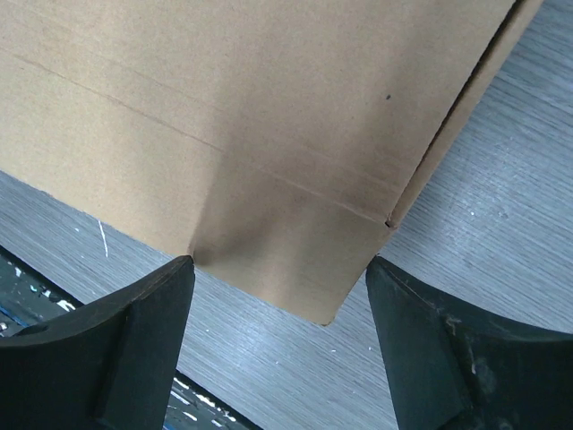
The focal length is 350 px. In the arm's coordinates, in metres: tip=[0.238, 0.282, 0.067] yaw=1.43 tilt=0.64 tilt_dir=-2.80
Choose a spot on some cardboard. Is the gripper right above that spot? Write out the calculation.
Cardboard: pixel (261, 139)
Spot straight below the gripper: (276, 261)
Error right in the image ≈ 0.001 m
Error up in the image ≈ 0.052 m
Image right, in the arm's axes = (cos(yaw), sin(yaw)) = (cos(1.43), sin(1.43)) = (0.140, 0.990)
Image up, in the arm's axes = (-sin(yaw), cos(yaw)) = (-0.990, 0.140)
Move = error right × image right + error up × image up = 0.001 × (0.140, 0.990) + 0.052 × (-0.990, 0.140) = (-0.051, 0.008) m
Goal = tip + move = (0.238, 0.282) + (-0.051, 0.008) = (0.187, 0.290) m
Length of the move = √((-0.051)² + 0.008²) = 0.052 m
Lined up (within 0.02 m)? 0.052 ≥ 0.02, so no
